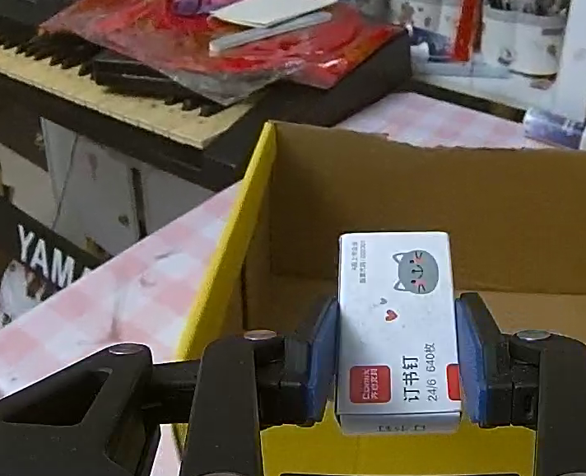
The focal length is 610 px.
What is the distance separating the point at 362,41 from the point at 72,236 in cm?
104.1

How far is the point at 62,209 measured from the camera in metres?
1.499

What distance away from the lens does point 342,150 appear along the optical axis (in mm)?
380

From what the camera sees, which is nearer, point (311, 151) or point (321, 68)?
point (311, 151)

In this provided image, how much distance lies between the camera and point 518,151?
14.34 inches

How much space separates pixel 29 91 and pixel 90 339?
19.01 inches

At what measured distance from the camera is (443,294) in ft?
0.504

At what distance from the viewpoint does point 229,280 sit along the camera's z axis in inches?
10.61

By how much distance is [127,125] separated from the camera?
642mm

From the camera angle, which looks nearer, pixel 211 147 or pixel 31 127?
pixel 211 147

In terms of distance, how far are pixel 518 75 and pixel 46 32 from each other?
0.709 meters

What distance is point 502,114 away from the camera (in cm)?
74.9

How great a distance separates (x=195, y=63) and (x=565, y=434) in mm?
628

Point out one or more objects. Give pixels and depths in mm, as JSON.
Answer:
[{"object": "staple box", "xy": [394, 331], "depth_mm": 149}, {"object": "yellow box", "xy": [565, 218], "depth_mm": 385}]

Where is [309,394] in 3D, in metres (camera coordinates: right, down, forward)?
(0.002, 0.027, 0.105)

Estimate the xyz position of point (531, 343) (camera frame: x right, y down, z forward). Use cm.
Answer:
(4.1, 1.9, 10.2)

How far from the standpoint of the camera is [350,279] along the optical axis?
0.160m

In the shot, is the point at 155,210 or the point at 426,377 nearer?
the point at 426,377
